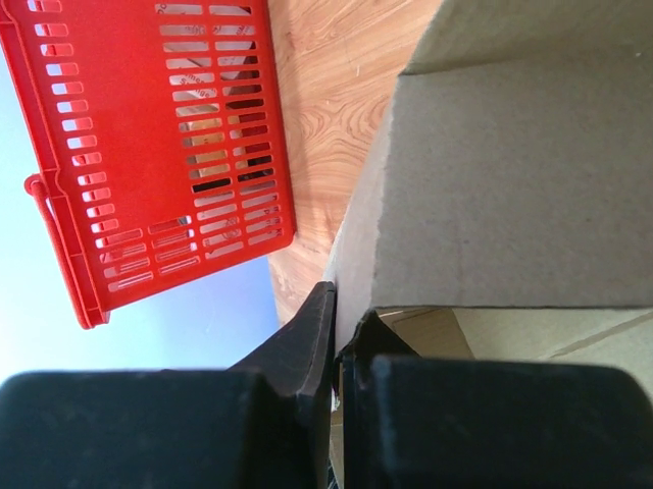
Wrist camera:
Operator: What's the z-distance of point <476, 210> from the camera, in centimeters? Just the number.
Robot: 7.9
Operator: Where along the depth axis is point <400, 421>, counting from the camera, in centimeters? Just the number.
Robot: 3.2
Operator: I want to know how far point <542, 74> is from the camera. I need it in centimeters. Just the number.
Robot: 9.0
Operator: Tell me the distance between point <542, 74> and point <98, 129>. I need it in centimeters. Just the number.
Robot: 40.9
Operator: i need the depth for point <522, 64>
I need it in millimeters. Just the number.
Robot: 93
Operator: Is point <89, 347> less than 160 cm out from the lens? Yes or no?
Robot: yes
